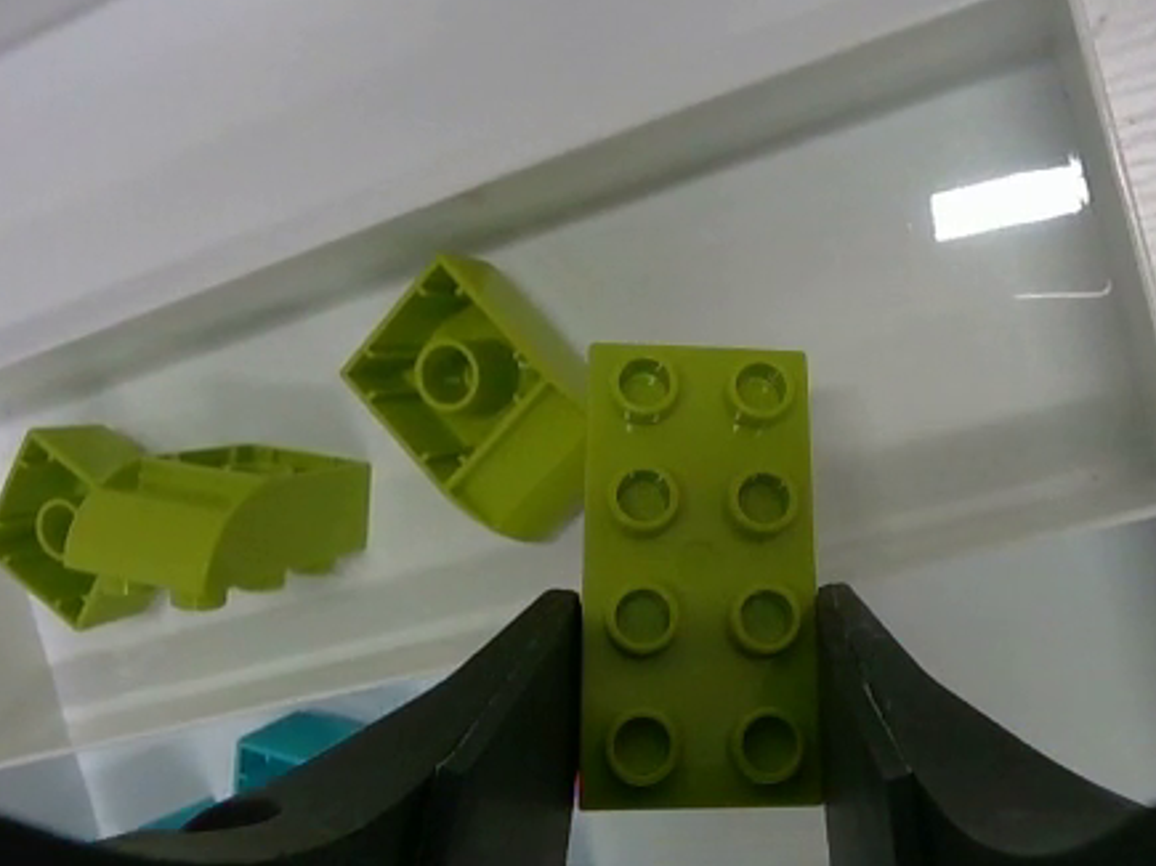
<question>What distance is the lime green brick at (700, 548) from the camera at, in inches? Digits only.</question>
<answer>5.6</answer>
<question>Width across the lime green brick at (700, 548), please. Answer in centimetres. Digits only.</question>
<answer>3.1</answer>
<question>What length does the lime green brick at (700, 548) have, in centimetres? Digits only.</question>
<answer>6.2</answer>
